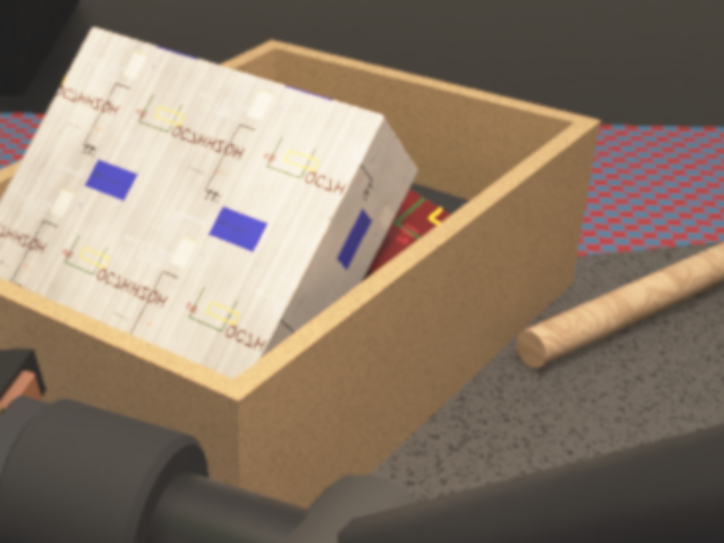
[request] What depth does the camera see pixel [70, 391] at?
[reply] 59.8 cm
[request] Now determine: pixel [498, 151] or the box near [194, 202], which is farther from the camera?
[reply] pixel [498, 151]
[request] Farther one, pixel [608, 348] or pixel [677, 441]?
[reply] pixel [608, 348]
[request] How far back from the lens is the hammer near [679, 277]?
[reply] 83.5 cm
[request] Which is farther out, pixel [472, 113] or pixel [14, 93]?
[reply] pixel [14, 93]
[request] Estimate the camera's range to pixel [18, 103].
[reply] 278.9 cm
